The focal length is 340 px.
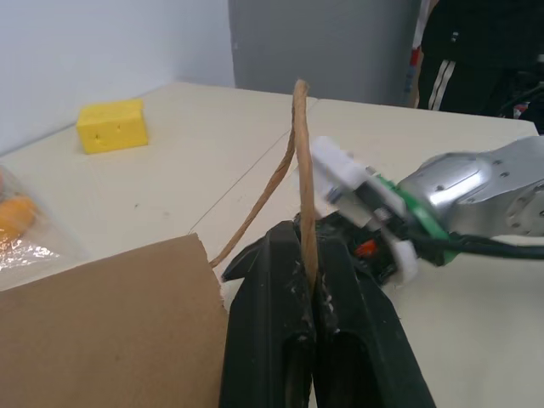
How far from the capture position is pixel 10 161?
1.666ft

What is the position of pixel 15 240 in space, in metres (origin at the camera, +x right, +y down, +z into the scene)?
(-0.254, 0.035, 0.328)

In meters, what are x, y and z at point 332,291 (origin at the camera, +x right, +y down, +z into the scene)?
(0.011, 0.016, 0.062)

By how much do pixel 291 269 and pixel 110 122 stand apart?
511 mm

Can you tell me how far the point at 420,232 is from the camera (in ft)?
0.68

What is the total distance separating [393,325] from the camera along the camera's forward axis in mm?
61

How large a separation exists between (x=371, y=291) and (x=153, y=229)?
326 millimetres

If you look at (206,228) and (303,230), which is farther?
(206,228)

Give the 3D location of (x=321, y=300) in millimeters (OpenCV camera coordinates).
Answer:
(9, 18, 62)

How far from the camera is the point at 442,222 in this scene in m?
0.21

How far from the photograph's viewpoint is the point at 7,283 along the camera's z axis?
29.8cm

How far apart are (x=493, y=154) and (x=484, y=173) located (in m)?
0.02

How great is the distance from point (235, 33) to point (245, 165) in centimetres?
61.3

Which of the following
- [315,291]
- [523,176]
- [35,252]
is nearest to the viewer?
[315,291]

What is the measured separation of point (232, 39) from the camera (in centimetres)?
93.6

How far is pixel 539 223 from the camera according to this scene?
0.21 metres

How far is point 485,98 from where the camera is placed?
915 millimetres

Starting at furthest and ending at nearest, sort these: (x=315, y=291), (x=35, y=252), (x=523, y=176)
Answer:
(x=35, y=252) > (x=523, y=176) > (x=315, y=291)

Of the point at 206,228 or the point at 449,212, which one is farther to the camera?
the point at 206,228

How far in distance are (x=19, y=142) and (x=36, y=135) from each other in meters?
0.03

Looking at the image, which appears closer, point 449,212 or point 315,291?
point 315,291

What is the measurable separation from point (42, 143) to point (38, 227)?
26.8cm

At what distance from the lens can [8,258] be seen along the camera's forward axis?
0.32m
